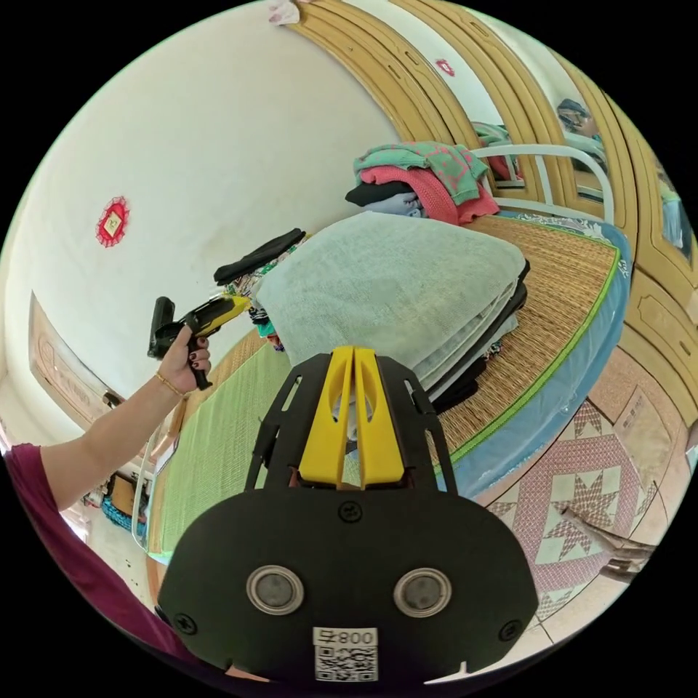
> The point at (193, 245) is it farther from camera than the point at (453, 513)?
Yes.
> How much distance separates the camera from the point at (205, 267)?
921 mm.
> Looking at this photo, would you say the point at (284, 495) is nearer to the camera than the point at (217, 201)?
Yes.
